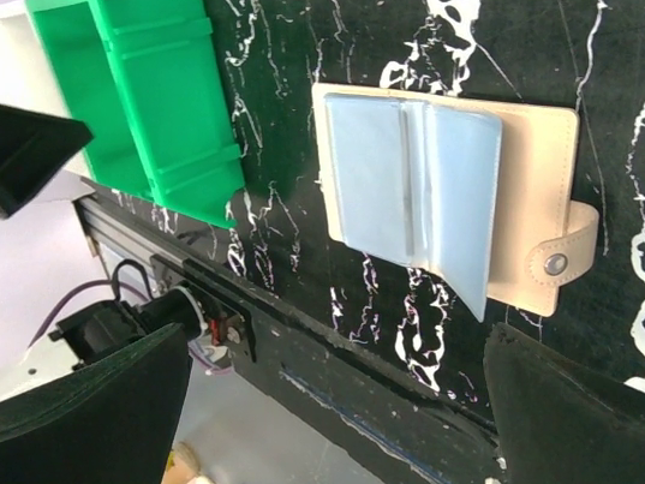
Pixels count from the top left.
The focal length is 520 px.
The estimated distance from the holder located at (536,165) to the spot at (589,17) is 6.1 cm.
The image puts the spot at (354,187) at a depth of 31.4 cm.
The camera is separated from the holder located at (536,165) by 23.0 cm.
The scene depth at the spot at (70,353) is 49.8 cm.
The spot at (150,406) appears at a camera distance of 11.6 cm.
